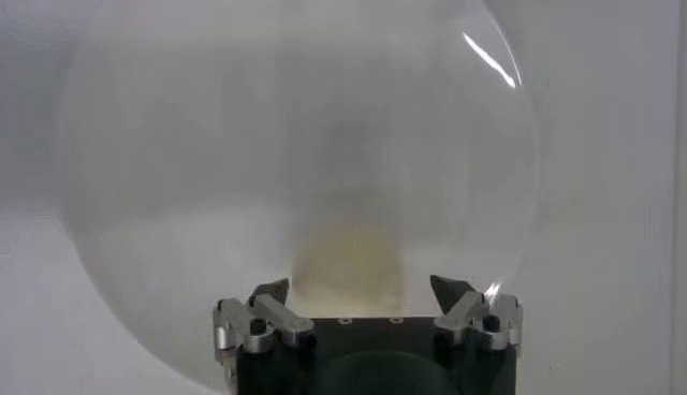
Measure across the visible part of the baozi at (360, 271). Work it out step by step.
True size ~ 8.2 cm
Endpoints: (293, 271), (402, 271)
Size in pixels = 402 - 293 = 109 px
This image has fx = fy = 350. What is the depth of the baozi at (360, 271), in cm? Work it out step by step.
Depth = focal length * true size / size in pixels = 350 * 8.2 / 109 = 26.3 cm
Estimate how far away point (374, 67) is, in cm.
25.0
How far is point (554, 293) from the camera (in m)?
0.311
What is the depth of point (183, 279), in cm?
22.9
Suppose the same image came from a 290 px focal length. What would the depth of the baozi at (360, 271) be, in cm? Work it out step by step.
Depth = focal length * true size / size in pixels = 290 * 8.2 / 109 = 21.8 cm
